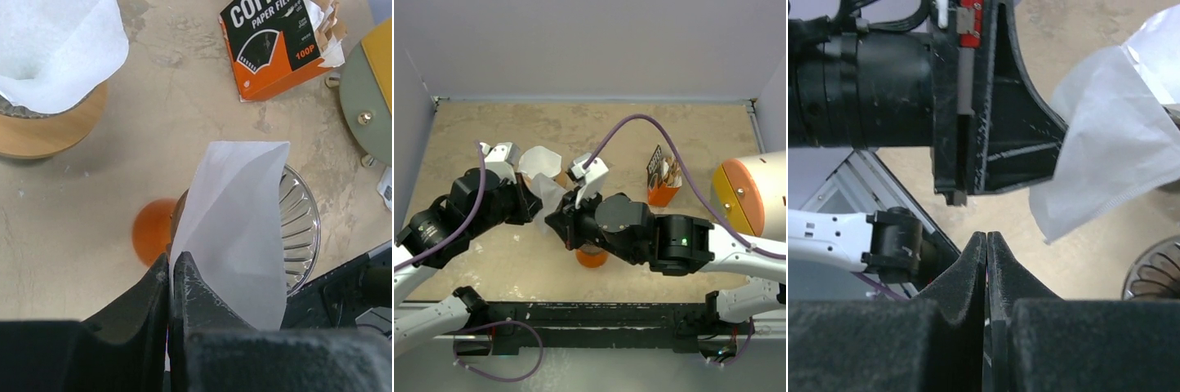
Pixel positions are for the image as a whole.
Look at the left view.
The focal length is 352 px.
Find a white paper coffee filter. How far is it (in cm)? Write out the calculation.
Location: (237, 236)
Edge pixels: (177, 233), (281, 235)
Apparent span = √((281 − 177)² + (235 − 233)²) = 104 px
Actual span ≈ 4.3 cm
Depth = focal length × actual span ÷ apparent span = 352 × 4.3 ÷ 104 = 14.6 cm
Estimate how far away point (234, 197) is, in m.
0.145
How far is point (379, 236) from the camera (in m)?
0.620
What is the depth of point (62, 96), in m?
0.190
